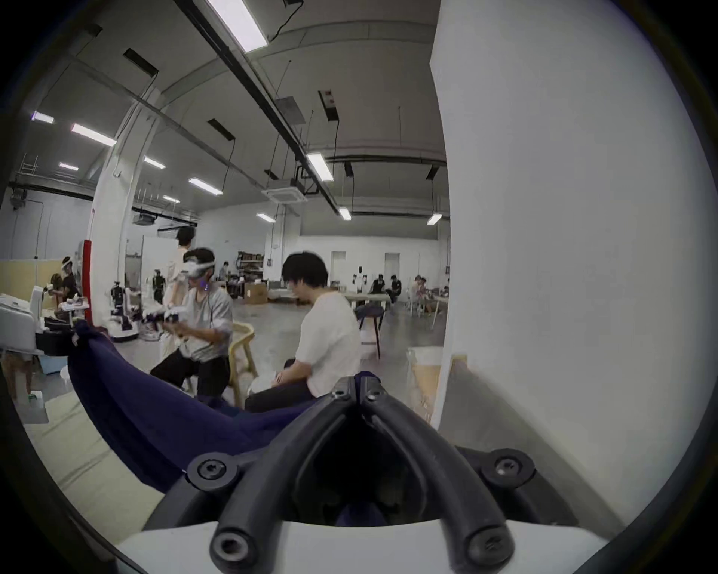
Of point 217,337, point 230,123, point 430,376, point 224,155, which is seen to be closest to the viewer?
point 217,337

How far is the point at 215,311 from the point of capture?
3.824 feet

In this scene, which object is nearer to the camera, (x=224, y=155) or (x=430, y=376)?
(x=430, y=376)

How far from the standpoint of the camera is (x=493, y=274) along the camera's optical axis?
0.677 meters

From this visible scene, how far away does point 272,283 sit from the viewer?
27.079 ft

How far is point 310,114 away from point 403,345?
591.3cm

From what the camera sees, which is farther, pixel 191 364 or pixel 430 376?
pixel 430 376

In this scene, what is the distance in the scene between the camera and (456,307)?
1.058m

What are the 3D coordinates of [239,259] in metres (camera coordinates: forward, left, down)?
(8.656, 5.426, -1.262)

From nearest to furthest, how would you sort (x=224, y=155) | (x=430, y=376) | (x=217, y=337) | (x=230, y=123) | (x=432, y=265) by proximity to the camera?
(x=217, y=337)
(x=430, y=376)
(x=230, y=123)
(x=224, y=155)
(x=432, y=265)

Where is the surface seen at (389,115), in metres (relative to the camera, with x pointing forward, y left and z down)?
(4.203, -0.767, -4.347)

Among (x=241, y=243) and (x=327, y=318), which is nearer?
(x=327, y=318)

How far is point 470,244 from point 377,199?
8.566 m

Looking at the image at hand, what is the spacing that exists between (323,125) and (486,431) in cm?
660.4

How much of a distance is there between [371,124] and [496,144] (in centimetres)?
560.5

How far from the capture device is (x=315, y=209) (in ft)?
28.134

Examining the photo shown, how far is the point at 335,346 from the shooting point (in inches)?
36.88

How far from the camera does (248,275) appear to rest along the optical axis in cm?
864.2

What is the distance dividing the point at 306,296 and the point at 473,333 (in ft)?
2.634

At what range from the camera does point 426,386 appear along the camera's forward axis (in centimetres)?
202.1

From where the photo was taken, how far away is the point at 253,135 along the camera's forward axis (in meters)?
4.793

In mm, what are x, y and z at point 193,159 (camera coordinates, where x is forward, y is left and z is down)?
(5023, 5765, -4459)

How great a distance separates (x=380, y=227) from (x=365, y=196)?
167.9 centimetres
